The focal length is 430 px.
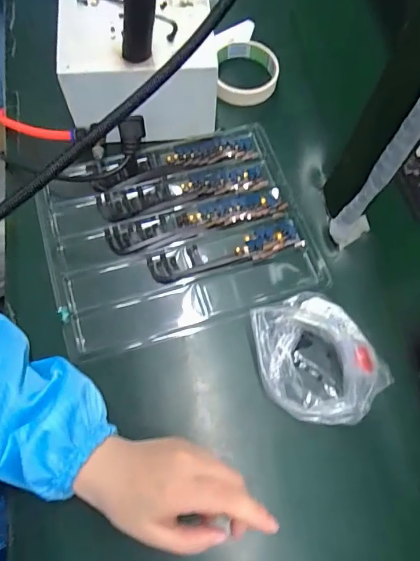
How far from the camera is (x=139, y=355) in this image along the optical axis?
16.49 inches

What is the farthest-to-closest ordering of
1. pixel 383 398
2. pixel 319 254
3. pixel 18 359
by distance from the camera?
pixel 319 254
pixel 383 398
pixel 18 359

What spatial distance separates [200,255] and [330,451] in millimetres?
228

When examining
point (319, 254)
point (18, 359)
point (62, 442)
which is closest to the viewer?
point (62, 442)

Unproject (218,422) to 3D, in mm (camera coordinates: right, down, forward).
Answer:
(8, 132, 401)

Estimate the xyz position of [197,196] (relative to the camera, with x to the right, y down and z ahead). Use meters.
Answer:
(-0.014, -0.094, 0.481)

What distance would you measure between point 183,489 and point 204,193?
308mm

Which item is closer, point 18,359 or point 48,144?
point 18,359

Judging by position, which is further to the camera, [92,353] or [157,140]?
[157,140]

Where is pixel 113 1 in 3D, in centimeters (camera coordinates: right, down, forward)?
(-10.0, -29.1, 45.0)

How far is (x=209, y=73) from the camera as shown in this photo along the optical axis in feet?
1.413

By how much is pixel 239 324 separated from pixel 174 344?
68 mm

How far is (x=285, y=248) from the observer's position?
46.3 cm

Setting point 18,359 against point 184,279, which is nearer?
point 18,359

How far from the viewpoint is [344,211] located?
1.435 feet

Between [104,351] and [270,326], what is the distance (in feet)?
0.530

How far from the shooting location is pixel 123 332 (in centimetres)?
42.4

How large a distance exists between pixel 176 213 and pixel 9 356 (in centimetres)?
22.0

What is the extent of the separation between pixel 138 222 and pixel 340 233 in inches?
8.47

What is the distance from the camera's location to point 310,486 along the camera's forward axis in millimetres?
388

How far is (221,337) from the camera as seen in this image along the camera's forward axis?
43.0 cm

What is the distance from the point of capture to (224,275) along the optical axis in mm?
449

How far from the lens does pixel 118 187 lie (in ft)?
1.579
